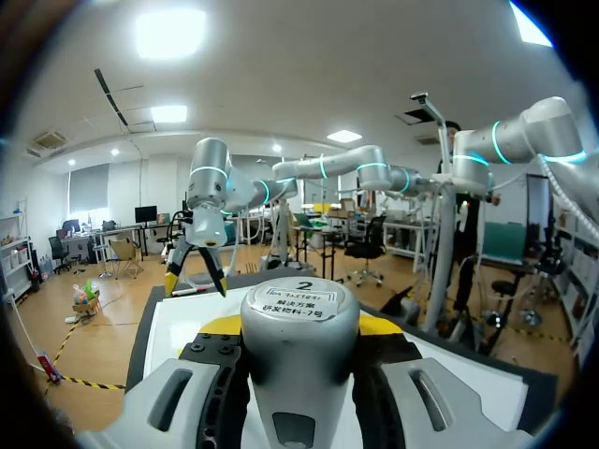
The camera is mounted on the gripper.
Relative to the camera, the spot at (304, 86) is deeper than the spot at (407, 79) by 1.6 feet.
The nearer to the camera, of the spot at (288, 141) and the spot at (246, 111), is the spot at (246, 111).
In the depth comparison of the spot at (210, 171) and the spot at (280, 393), the closer one is the spot at (280, 393).
In this image, the depth of the spot at (295, 137) is roughly 13.8 feet.
The direct distance between the spot at (304, 86) and the spot at (288, 141) works out to 7.0 feet.
